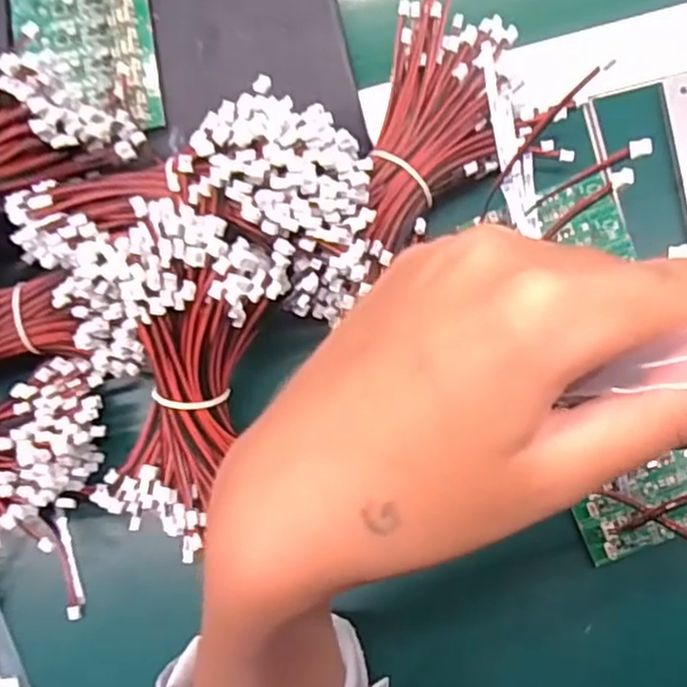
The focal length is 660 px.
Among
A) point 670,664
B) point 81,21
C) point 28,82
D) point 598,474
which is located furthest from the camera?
point 81,21

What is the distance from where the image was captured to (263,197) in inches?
12.60

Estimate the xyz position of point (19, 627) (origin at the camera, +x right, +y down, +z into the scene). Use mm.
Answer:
(-178, 160, 382)

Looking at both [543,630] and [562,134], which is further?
[562,134]

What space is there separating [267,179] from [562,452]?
0.741 feet

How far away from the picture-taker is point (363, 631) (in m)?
0.322

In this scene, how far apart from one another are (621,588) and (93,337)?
298 mm

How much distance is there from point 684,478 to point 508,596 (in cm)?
10.9

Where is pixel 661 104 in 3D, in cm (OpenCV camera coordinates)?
(17.9, -13.3, 36.1)

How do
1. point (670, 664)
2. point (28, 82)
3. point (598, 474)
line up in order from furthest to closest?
1. point (28, 82)
2. point (670, 664)
3. point (598, 474)

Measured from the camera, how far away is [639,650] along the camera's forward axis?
305 millimetres

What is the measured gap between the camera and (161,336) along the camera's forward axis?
324 mm

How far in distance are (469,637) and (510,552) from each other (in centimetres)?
4.9

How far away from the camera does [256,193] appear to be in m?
0.320

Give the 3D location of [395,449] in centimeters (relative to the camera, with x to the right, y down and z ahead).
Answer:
(1.1, 2.2, 13.1)

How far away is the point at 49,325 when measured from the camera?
1.242 ft

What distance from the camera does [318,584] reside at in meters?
0.141

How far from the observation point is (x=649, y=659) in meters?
0.303

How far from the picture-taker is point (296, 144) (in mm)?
320

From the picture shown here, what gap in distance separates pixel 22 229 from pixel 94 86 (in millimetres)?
124

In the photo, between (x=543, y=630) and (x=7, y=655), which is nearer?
(x=543, y=630)

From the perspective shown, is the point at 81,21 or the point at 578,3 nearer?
the point at 578,3

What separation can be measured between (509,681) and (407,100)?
30.5 centimetres
